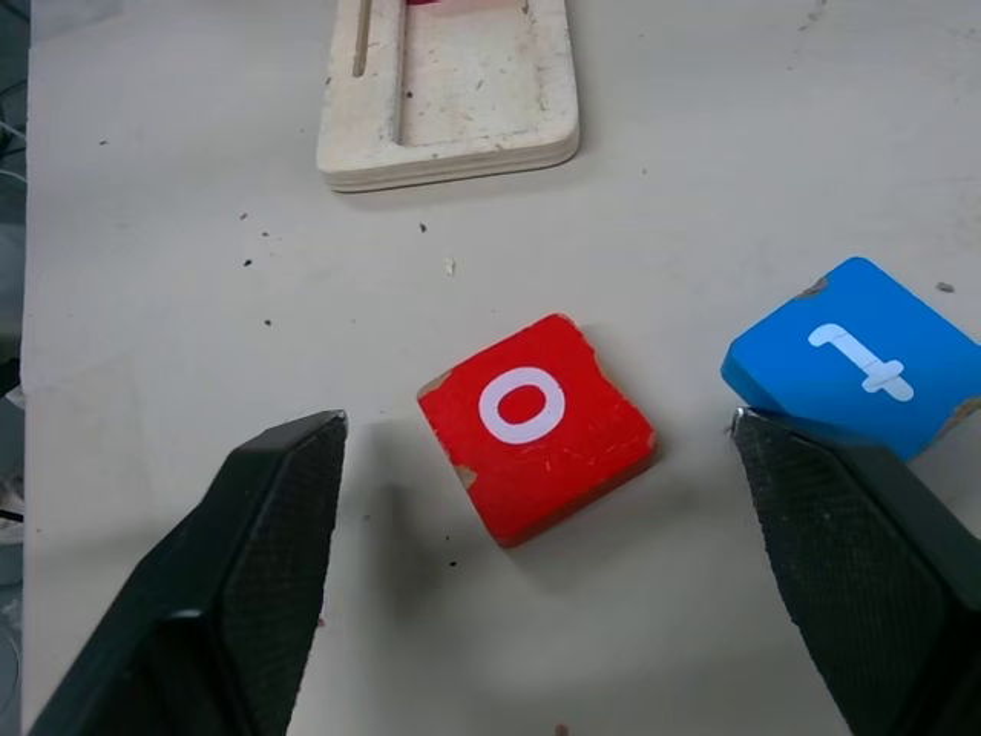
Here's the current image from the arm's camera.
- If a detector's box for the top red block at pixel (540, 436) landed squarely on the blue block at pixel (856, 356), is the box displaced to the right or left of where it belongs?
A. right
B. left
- A
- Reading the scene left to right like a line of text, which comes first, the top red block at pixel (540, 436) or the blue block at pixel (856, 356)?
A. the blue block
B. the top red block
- B
